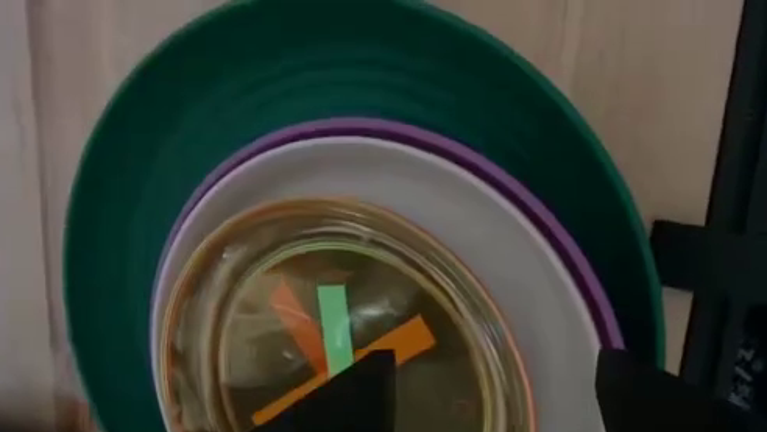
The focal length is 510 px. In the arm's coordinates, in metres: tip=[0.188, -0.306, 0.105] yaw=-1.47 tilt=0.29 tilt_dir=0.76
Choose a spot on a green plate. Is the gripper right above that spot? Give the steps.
Green plate: at (276, 63)
Spot straight below the gripper: (523, 322)
Error right in the picture ≈ -0.097 m
Error up in the picture ≈ 0.095 m
Picture right, in the arm's axes = (cos(yaw), sin(yaw)) = (cos(-1.47), sin(-1.47)) = (0.101, -0.995)
Picture up, in the arm's axes = (-sin(yaw), cos(yaw)) = (0.995, 0.101)
Move = error right * picture right + error up * picture up = -0.097 * (0.101, -0.995) + 0.095 * (0.995, 0.101) = (0.085, 0.106) m
Goal = tip + move = (0.188, -0.306) + (0.085, 0.106) = (0.273, -0.200) m
Distance to move = sqrt(0.085^2 + 0.106^2) = 0.136 m
Lined up (within 0.02 m)? 0.136 >= 0.02, so no
